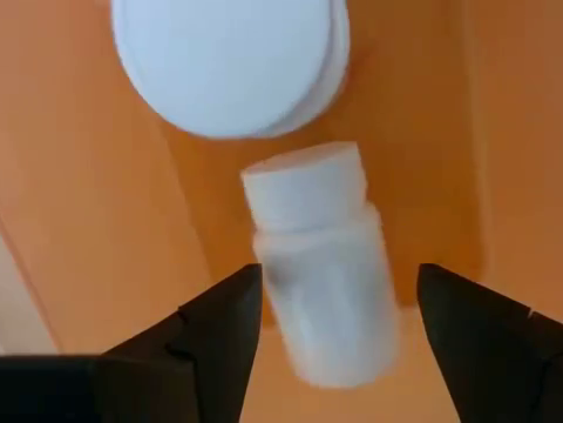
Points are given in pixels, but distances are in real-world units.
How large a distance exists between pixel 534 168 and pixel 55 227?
0.599 ft

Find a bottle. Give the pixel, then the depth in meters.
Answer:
[324,293], 0.100 meters

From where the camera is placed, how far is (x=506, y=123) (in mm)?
118

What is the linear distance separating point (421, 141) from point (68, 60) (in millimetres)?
126

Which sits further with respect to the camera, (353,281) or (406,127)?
(406,127)

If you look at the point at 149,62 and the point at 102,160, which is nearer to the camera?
the point at 149,62

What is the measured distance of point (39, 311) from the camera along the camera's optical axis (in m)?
0.176

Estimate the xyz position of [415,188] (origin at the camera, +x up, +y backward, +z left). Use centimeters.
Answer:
(0.8, -13.0, -4.7)

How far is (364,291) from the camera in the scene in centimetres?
10.1

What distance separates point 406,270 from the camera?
140mm

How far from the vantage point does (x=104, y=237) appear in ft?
0.516

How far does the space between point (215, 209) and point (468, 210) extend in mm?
92

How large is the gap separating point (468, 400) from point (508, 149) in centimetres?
8.2

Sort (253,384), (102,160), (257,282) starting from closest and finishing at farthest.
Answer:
(257,282) → (102,160) → (253,384)

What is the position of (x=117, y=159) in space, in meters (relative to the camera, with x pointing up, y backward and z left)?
(0.020, -0.145, 0.061)

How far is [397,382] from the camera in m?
0.158

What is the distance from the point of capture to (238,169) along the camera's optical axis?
13.8 centimetres

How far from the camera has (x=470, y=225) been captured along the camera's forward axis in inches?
5.15
